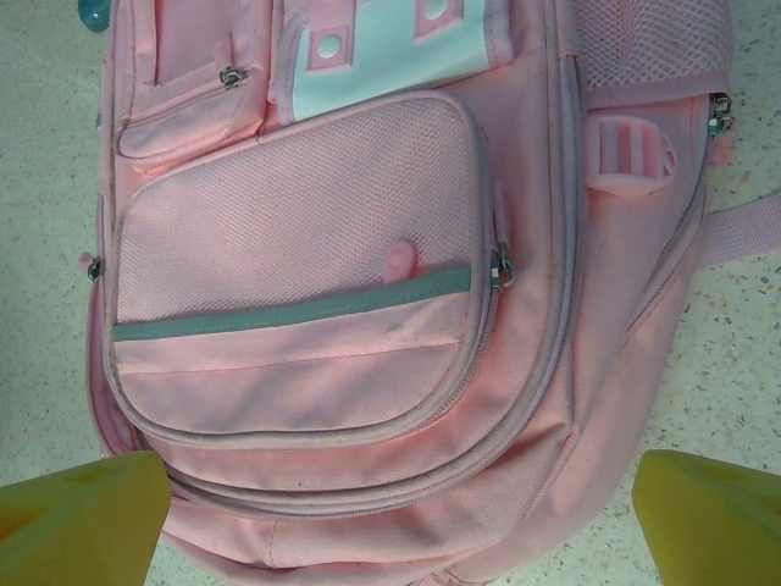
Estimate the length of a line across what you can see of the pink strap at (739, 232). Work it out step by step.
True size ≈ 2.5 cm
Endpoints: (731, 207), (747, 255)
Apparent size = √((747 - 731)² + (255 - 207)²) = 51 px
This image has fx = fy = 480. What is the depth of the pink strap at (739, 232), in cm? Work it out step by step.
Distance from the camera = focal length × true size / apparent size = 480 × 2.5 / 51 = 23.5 cm
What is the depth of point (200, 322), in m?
0.23
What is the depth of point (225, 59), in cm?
27.0
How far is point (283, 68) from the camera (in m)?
0.25
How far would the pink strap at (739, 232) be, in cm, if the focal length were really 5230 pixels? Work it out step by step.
Distance from the camera = focal length × true size / apparent size = 5230 × 2.5 / 51 = 256.4 cm
